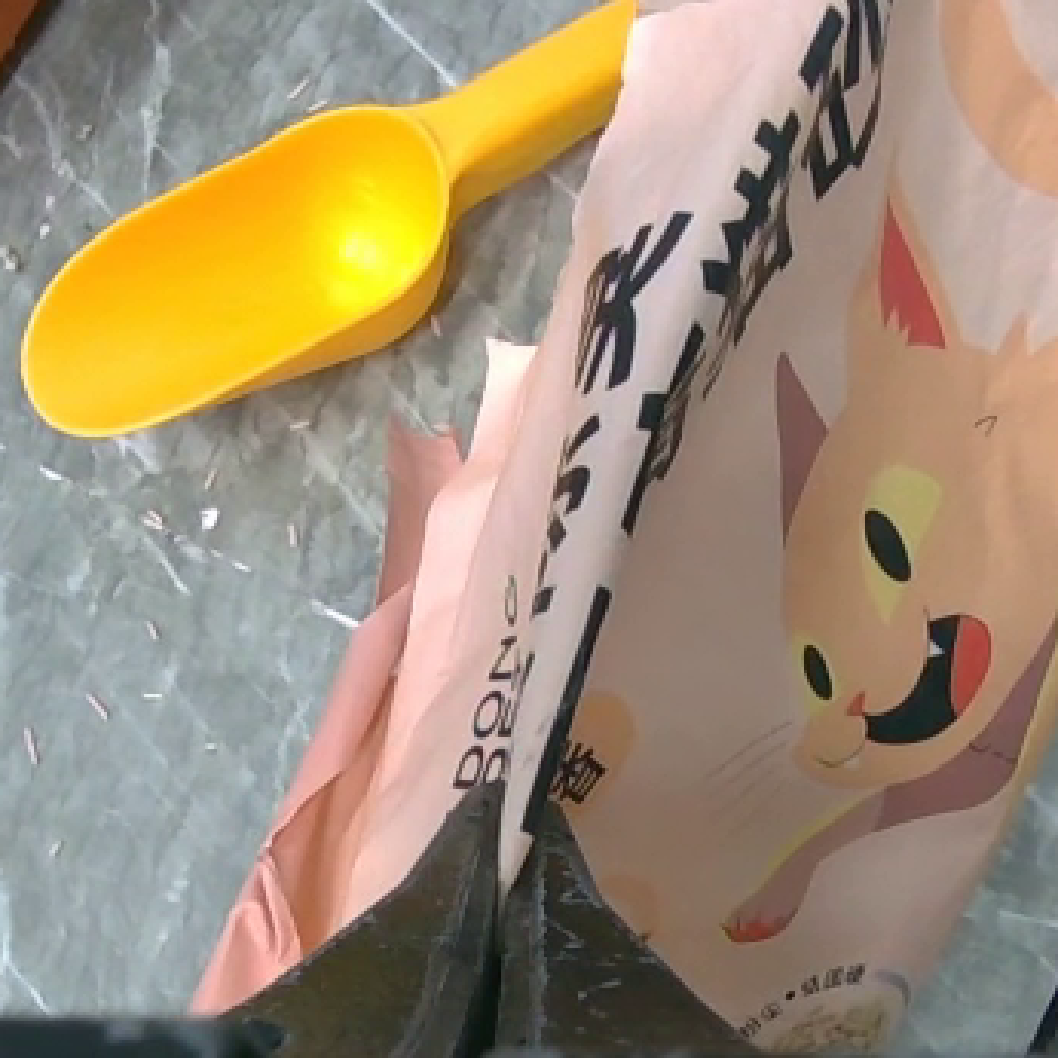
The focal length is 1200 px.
If the robot turned its wrist camera as little as possible so that the paper bag located at <759, 588> just slipped out of view, would it turn right or left?
A: left
B: right
-> A
If you ran np.flipud on the photo, which side would the paper bag located at <759, 588> appear on, right or left?
A: left
B: right
-> B
